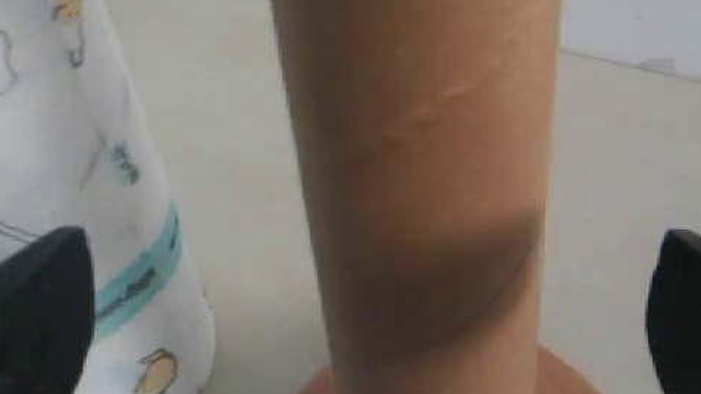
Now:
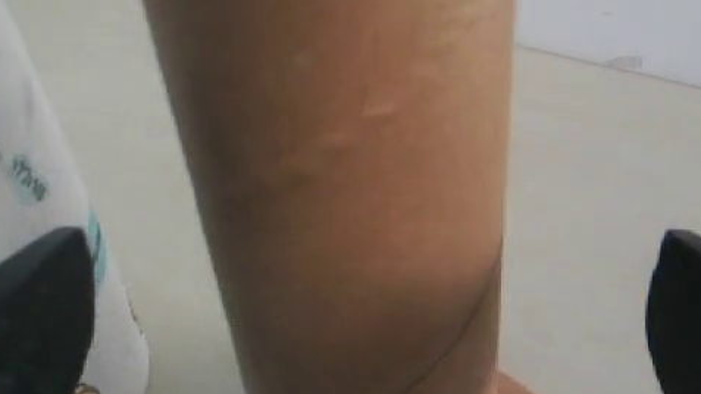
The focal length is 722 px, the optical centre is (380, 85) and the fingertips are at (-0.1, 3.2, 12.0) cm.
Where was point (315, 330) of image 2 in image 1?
[390, 272]
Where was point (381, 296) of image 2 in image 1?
[446, 243]
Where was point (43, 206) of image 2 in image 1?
[136, 189]
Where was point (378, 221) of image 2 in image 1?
[449, 180]
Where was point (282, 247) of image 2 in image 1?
[369, 202]
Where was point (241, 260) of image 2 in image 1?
[333, 214]
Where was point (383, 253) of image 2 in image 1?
[451, 206]
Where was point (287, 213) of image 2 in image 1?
[375, 174]
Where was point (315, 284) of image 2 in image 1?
[393, 232]
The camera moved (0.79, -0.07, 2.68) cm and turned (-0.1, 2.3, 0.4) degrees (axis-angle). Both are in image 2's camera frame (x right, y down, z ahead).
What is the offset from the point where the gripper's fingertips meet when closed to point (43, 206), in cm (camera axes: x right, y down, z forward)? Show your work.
In image 1: (136, 189)
Lens distortion: small
Corrected for the turn = (136, 189) rotated by (0.1, -2.3, -0.4) degrees = (104, 191)
Parallax in x = 104 - 43 = 61 px
Pixels from centre = 104 - 380 = -276 px
Depth = (focal length × move right - pixels from centre × move ahead) / parallax = (722 × 0.79 - (-276) × 2.68) / 61 = (570.38 - (-739.68)) / 61 = 1310.06 / 61 = 21.5 cm
Right of the camera = (x - centre x) × depth / focal length = (43 - 380) × 21.5 / 722 = -10.0 cm
Down from the camera = (y - centre y) × depth / focal length = (206 - 85) × 21.5 / 722 = 3.6 cm
Offset = (right, down, depth) - fingertips = (-10.0, 3.6, 21.5) - (-0.1, 3.2, 12.0) = (-9.9, 0.4, 9.5) cm
Between the fingers? no
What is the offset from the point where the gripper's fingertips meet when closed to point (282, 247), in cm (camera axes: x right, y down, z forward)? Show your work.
In image 1: (369, 202)
Lens distortion: small
Corrected for the turn = (369, 202) rotated by (0.1, -2.3, -0.4) degrees = (341, 201)
Parallax in x = 341 - 282 = 59 px
Pixels from centre = 341 - 380 = -39 px
Depth = (focal length × move right - pixels from centre × move ahead) / parallax = (722 × 0.79 - (-39) × 2.68) / 59 = (570.38 - (-104.52)) / 59 = 674.9 / 59 = 11.4 cm
Right of the camera = (x - centre x) × depth / focal length = (282 - 380) × 11.4 / 722 = -1.5 cm
Down from the camera = (y - centre y) × depth / focal length = (247 - 85) × 11.4 / 722 = 2.6 cm
Offset = (right, down, depth) - fingertips = (-1.5, 2.6, 11.4) - (-0.1, 3.2, 12.0) = (-1.4, -0.6, -0.6) cm
Between the fingers? yes
